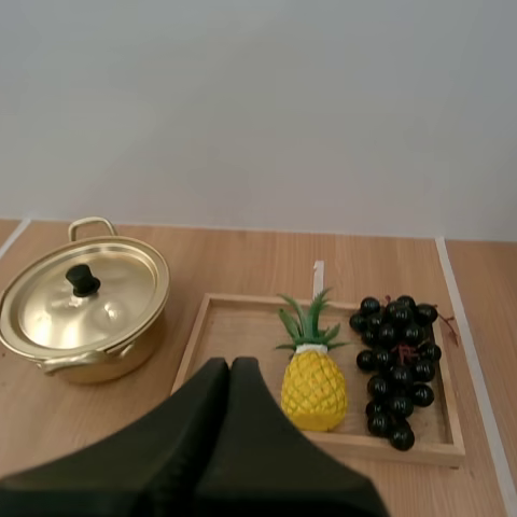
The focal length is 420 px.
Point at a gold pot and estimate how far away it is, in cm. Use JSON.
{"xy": [73, 312], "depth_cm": 40.1}
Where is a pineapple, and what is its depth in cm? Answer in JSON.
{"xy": [312, 393], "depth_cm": 34.1}
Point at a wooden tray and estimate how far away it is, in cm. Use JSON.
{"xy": [234, 325], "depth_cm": 46.6}
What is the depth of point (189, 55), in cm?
44.7
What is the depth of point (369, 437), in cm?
35.3
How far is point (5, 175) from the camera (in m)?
0.585
